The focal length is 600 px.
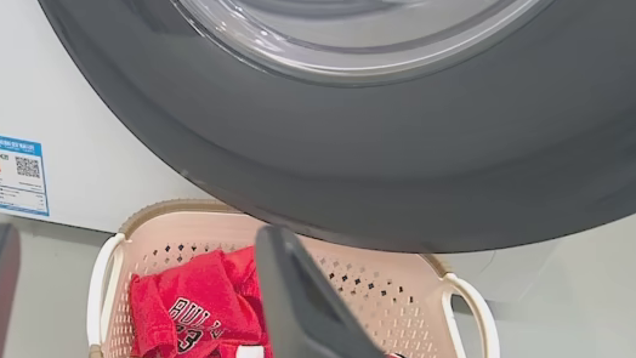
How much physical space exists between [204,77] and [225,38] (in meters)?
0.032

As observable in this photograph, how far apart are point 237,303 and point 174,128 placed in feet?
0.477

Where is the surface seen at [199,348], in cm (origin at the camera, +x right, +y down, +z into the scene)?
(-9.1, 13.4, 46.7)

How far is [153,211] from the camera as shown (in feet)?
1.560

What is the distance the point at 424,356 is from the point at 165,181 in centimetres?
25.5

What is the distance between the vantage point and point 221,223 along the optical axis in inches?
19.99

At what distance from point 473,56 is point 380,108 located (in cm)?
6.7

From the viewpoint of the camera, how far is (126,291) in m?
0.474

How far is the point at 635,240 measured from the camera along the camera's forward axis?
82.2 cm

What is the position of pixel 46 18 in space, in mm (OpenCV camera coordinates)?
(-199, -119, 411)

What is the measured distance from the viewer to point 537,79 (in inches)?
16.42

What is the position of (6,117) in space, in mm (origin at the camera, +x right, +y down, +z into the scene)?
(-282, -54, 501)

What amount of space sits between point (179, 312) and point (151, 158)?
5.60 inches

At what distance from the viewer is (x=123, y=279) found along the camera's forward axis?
0.456 m

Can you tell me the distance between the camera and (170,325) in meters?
0.462

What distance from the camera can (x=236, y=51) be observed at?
431mm

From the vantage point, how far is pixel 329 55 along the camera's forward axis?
44.7cm

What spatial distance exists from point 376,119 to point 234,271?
159 millimetres
